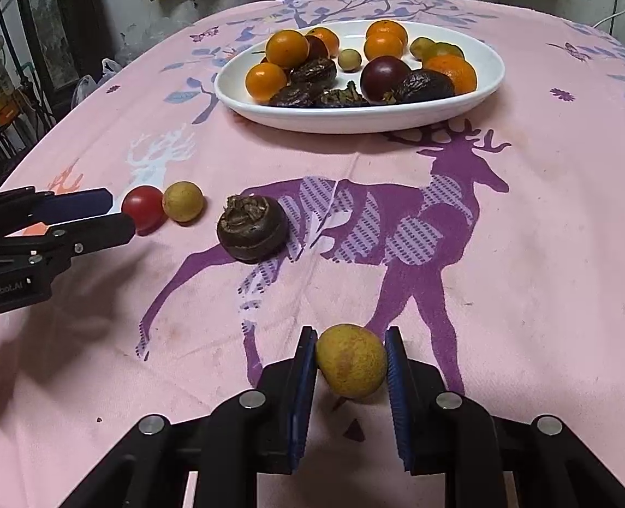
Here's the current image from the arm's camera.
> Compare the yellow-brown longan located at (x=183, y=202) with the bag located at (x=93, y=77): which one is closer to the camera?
It looks like the yellow-brown longan is nearer.
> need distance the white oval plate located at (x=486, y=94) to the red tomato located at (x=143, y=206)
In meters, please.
It's about 0.236m.
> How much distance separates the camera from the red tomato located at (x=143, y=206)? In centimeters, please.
19.3cm from the camera.
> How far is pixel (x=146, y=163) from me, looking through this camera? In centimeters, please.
Roughly 26.1cm from the viewpoint.
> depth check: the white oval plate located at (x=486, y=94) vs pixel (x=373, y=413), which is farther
the white oval plate located at (x=486, y=94)
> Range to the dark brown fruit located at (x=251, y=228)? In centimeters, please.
The dark brown fruit located at (x=251, y=228) sits about 16.3cm away.
